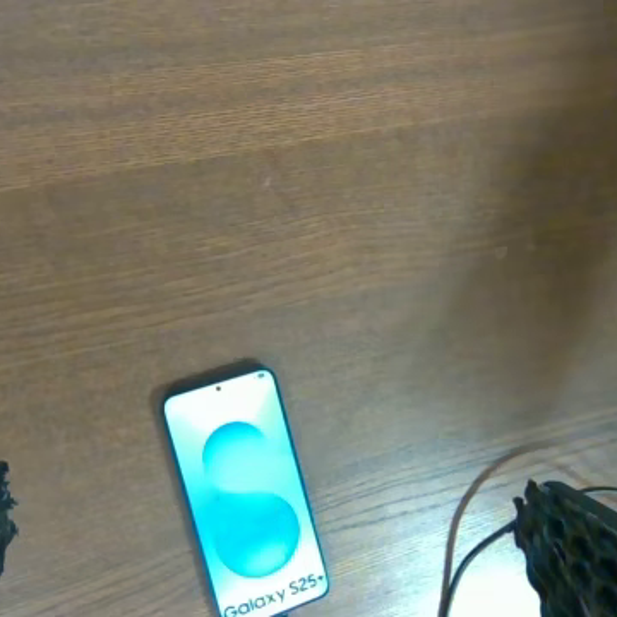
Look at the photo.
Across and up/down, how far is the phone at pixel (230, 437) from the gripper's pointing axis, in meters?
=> The gripper should go 0.028 meters left and 0.154 meters down.
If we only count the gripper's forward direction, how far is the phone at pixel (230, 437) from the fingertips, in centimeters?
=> Estimated 20.8 centimeters.
